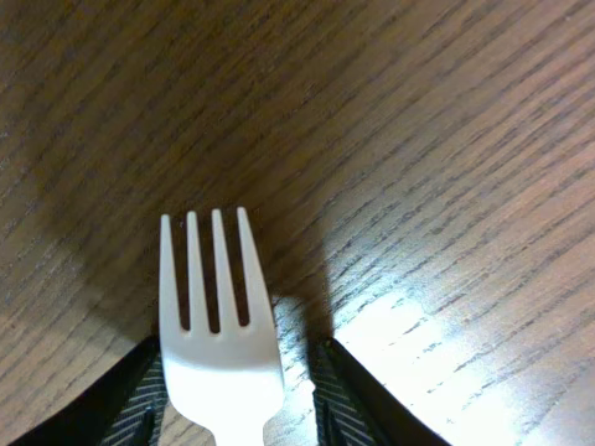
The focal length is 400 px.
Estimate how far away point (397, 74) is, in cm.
7.1
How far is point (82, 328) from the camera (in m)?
0.093
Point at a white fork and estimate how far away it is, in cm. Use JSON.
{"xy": [222, 367], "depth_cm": 8.3}
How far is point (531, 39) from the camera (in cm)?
6.8
